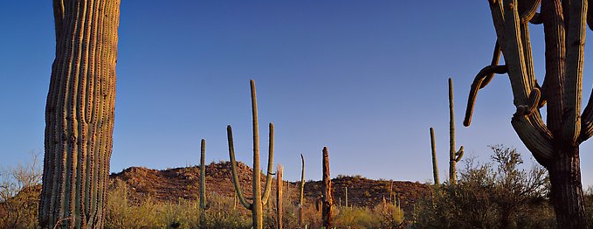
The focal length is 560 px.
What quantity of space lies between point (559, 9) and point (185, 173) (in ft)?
86.0

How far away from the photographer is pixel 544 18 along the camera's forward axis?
10243 millimetres

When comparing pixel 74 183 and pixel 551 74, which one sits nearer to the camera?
pixel 74 183

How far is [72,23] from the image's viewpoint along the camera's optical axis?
7.68 m

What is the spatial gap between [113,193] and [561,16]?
1125 cm

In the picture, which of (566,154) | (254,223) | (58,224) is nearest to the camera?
(58,224)

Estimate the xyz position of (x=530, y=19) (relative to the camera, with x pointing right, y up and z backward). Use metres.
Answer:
(4.29, 1.73, -10.08)

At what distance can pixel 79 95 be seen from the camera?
744cm

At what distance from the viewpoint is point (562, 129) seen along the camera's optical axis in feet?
30.7

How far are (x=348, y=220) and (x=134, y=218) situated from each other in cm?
618

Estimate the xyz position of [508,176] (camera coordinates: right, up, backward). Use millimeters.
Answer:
(4405, -1297, -11451)

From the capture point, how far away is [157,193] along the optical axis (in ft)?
94.0

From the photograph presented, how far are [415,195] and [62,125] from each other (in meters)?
23.5

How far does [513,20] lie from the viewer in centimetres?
981

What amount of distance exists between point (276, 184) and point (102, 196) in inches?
263

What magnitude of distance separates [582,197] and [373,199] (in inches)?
801

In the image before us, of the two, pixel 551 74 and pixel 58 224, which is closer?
pixel 58 224

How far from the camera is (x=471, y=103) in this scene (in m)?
10.9

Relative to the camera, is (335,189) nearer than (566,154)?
No

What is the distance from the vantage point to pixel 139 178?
31.0 metres

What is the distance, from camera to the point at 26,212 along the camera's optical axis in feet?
41.2

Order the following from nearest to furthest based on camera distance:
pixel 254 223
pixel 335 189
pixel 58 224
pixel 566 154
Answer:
pixel 58 224 → pixel 566 154 → pixel 254 223 → pixel 335 189

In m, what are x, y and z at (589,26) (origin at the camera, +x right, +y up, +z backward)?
(5.52, 1.65, -10.32)
